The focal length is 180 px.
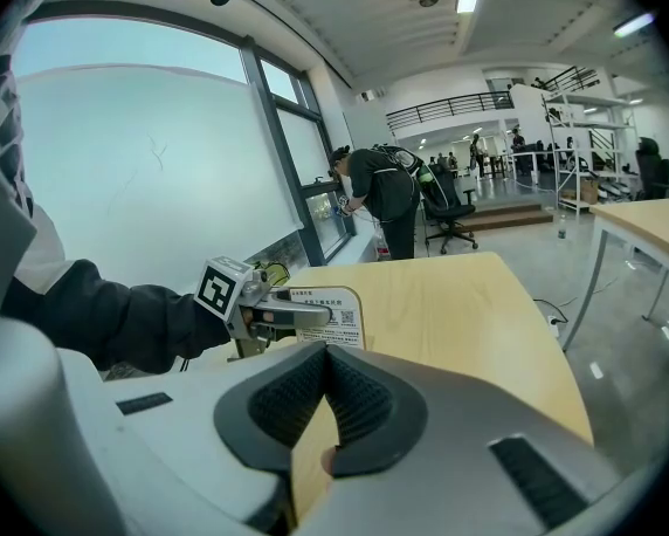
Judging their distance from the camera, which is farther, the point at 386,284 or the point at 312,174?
the point at 312,174

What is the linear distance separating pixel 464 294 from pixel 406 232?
1045 millimetres

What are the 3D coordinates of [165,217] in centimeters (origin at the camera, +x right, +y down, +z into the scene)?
(-73.2, -21.1, 56.3)

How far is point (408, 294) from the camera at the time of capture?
0.357 m

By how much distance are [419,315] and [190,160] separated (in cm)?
110.9

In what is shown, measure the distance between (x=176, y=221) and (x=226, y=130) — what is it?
2.148 ft

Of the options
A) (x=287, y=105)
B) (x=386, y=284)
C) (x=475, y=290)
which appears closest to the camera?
(x=475, y=290)

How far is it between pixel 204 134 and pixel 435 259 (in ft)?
4.016

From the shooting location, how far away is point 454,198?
192.5 cm

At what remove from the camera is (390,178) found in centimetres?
110.3

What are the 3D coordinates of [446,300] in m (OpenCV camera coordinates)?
(0.211, 0.063, 0.303)

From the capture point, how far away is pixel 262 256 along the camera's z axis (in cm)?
109.1

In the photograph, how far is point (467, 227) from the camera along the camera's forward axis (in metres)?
2.013

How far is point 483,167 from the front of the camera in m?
4.040

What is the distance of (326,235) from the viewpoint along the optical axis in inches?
70.65

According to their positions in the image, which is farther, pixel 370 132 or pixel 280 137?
pixel 370 132

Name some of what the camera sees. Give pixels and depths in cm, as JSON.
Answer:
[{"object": "card stand", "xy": [347, 320], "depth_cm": 23.9}]

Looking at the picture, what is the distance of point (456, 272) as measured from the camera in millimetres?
359
